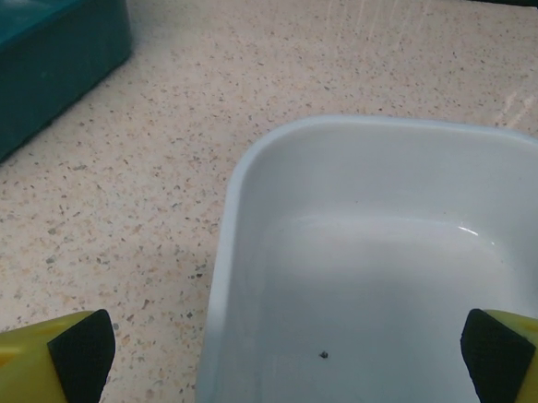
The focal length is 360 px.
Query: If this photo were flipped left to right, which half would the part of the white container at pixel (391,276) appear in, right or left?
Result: left
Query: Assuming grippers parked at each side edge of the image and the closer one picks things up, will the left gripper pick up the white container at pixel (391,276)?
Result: no
